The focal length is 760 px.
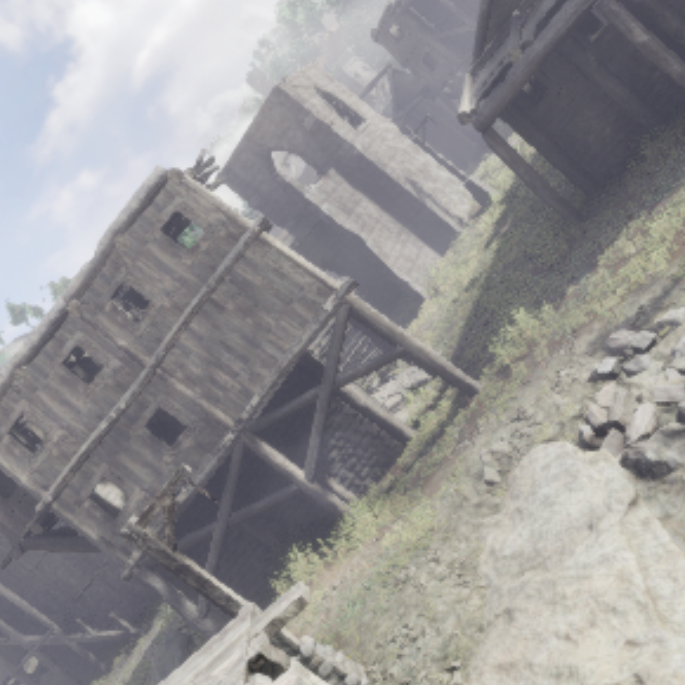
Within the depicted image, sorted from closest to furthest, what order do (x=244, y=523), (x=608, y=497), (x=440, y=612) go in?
(x=608, y=497) → (x=440, y=612) → (x=244, y=523)

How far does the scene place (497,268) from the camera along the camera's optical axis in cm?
2730

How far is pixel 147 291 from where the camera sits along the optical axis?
1980 centimetres

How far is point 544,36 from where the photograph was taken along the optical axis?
19.9 meters

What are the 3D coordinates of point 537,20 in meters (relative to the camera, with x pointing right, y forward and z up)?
(5.01, 20.19, 8.40)

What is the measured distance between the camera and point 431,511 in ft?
54.9

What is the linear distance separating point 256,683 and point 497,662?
5641 mm

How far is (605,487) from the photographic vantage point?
11.6 metres

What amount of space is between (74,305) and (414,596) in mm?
11721

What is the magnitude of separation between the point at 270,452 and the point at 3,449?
7128 mm

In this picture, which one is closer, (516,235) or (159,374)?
(159,374)

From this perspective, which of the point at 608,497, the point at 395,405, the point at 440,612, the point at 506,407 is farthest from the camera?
the point at 395,405

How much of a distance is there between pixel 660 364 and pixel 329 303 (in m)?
8.57

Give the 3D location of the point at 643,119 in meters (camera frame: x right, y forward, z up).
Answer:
(8.40, 21.92, 6.28)

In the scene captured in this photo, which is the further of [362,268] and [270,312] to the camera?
[362,268]

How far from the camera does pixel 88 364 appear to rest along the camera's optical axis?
86.8 ft

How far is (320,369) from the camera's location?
22.3 metres

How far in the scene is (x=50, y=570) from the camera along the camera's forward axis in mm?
40396

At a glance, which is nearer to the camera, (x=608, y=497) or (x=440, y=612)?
(x=608, y=497)

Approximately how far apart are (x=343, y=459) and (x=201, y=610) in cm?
587

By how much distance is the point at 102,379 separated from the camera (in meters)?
19.7

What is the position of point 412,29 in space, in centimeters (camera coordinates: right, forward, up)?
(427, 4869, 1987)

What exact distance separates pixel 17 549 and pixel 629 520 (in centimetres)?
1774
